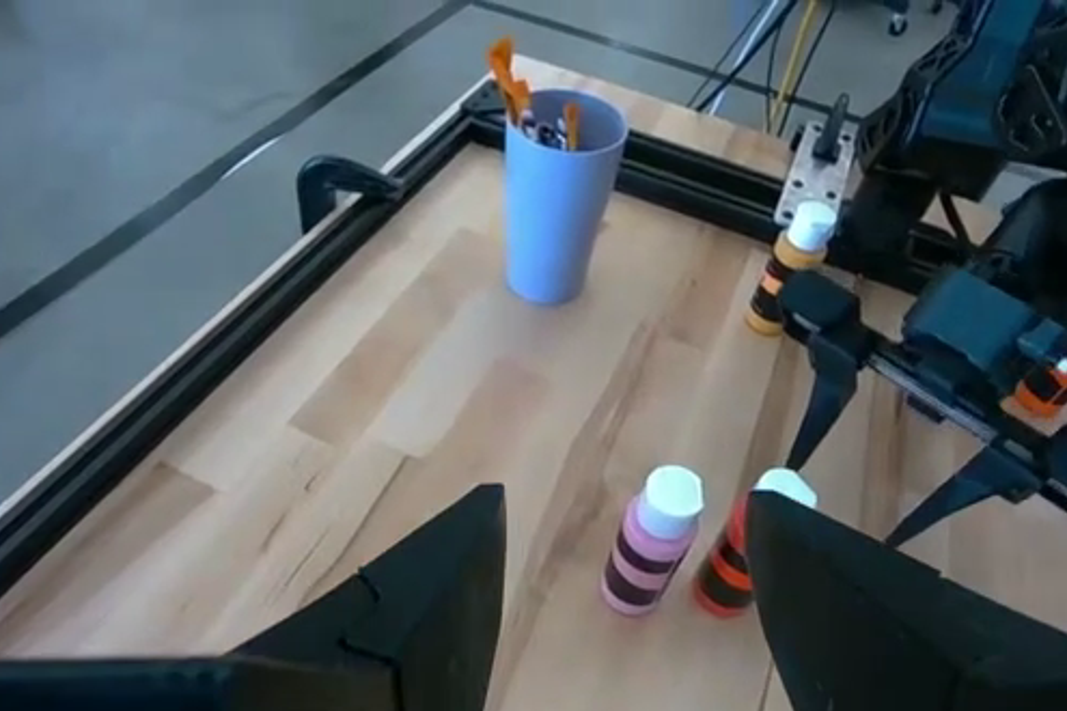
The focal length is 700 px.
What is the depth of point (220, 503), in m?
0.38
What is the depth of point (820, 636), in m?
0.08
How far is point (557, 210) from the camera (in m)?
0.44
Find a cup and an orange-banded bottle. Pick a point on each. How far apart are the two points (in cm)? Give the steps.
Cup: at (561, 182), depth ≈ 42.3 cm
Orange-banded bottle: at (800, 246), depth ≈ 46.4 cm
Offset across the image ≈ 16.2 cm
Depth offset = 46.4 - 42.3 = 4.1 cm
Total distance = sqrt(offset across the image^2 + depth offset^2) = sqrt(16.2^2 + 4.1^2) = 16.7 cm
